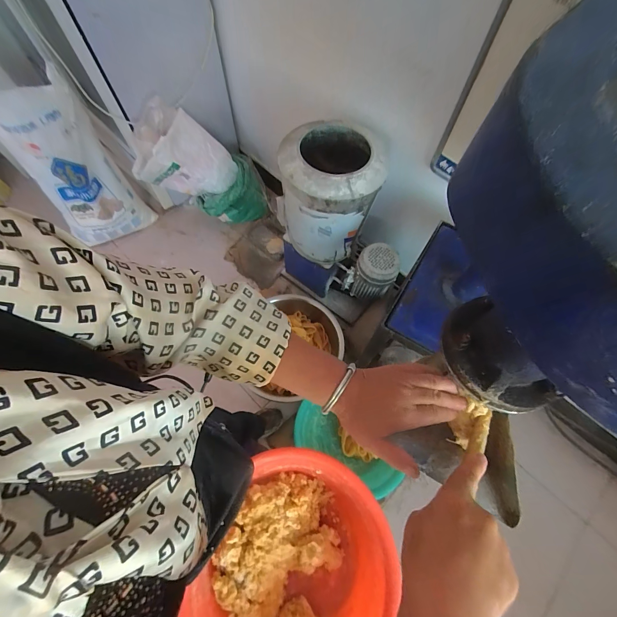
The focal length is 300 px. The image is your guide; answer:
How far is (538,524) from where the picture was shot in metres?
1.345

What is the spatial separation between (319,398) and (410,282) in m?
0.625

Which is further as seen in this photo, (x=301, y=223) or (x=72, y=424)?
(x=301, y=223)

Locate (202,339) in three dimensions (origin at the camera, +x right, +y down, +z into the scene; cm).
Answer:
(-11.8, 3.4, 33.1)

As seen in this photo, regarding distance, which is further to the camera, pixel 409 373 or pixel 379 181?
pixel 379 181

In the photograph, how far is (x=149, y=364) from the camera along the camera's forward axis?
295 millimetres

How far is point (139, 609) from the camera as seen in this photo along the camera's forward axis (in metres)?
0.174

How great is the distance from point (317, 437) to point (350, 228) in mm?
862

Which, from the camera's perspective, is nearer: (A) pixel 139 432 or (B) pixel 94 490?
(B) pixel 94 490

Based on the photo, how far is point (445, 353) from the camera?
359 millimetres

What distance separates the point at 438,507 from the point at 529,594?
1.579 metres

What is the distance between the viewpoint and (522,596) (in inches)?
47.12

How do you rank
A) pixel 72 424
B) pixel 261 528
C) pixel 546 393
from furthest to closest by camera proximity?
pixel 261 528 > pixel 546 393 > pixel 72 424

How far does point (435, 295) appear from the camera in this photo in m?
0.815

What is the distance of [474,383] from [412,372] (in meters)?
0.068

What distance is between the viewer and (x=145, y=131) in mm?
1439

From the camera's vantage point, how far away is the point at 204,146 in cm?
157.2

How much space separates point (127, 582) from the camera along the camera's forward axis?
175mm

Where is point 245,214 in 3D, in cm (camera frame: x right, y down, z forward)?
(-38.5, -57.0, 180.4)

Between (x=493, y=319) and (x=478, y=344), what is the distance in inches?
1.38

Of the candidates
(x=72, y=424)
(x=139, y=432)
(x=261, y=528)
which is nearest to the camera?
(x=72, y=424)

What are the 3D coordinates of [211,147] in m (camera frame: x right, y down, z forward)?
(-0.522, -0.867, 1.600)

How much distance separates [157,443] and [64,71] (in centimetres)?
185.5
